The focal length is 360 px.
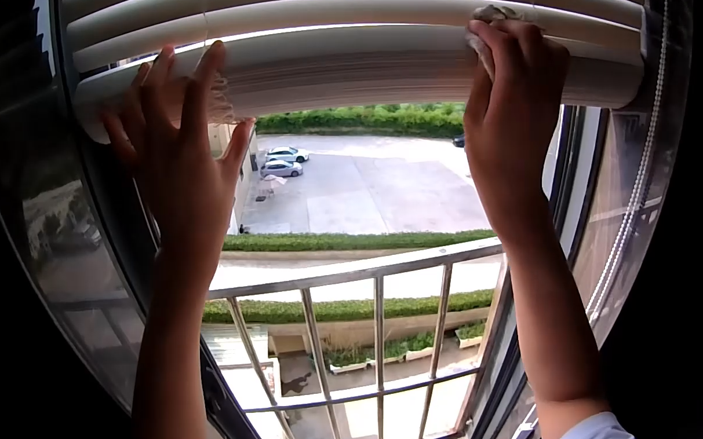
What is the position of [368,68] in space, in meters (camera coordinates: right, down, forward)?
(0.013, -0.125, 0.276)

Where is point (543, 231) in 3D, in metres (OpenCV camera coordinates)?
(0.160, 0.011, 0.266)

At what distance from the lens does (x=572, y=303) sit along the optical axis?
0.941 ft

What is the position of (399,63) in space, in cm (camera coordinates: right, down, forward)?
(3.8, -12.9, 27.2)

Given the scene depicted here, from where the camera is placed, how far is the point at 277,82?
27.9cm

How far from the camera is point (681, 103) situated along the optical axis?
0.241m

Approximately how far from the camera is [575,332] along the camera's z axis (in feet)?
0.942

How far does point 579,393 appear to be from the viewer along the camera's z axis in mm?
298

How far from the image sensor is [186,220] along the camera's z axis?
0.262 metres

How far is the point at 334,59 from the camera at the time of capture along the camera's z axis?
0.887 feet

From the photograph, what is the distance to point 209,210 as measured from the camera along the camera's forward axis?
10.61 inches

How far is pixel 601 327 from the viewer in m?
0.422
